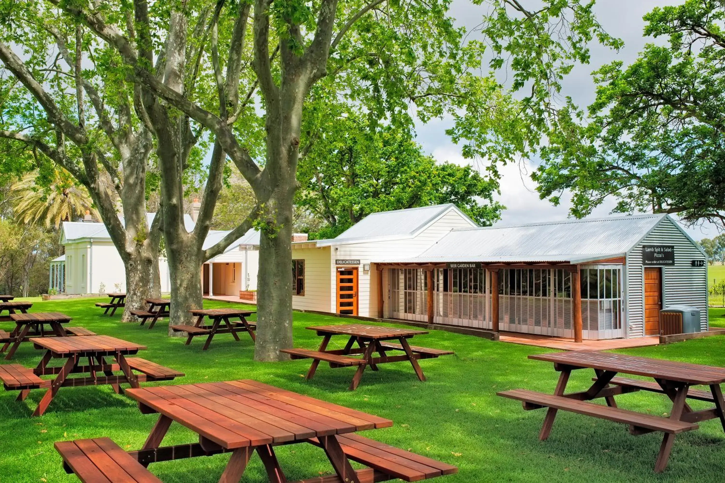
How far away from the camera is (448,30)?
12.8 meters

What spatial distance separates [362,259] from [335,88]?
25.9 ft

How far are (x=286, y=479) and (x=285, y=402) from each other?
0.72m

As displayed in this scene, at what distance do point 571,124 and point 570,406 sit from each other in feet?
21.8

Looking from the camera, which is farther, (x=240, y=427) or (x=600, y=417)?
(x=600, y=417)

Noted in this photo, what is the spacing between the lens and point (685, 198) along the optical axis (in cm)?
2167

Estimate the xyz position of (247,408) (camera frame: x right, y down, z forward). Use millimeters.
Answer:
(-809, 1177, 4543)

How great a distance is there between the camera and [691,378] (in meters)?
5.59

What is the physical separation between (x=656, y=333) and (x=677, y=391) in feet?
42.6

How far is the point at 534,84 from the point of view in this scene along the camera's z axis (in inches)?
450

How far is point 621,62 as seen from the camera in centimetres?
2483

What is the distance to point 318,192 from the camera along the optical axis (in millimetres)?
38469

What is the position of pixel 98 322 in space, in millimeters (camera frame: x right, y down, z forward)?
(-8051, 2477, 19656)

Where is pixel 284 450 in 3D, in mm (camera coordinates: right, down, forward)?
(-695, 1872, 5770)

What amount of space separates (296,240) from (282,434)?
33.5m

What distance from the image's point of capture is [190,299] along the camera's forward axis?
1688cm

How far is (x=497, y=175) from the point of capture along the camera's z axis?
42.2ft

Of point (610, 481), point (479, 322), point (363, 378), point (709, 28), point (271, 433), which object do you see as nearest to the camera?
point (271, 433)

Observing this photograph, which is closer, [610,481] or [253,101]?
[610,481]

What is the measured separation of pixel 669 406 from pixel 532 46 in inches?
262

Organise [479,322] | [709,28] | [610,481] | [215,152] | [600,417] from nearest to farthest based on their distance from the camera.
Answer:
1. [610,481]
2. [600,417]
3. [215,152]
4. [479,322]
5. [709,28]

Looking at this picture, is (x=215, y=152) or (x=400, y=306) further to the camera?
(x=400, y=306)

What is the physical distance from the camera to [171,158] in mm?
15727
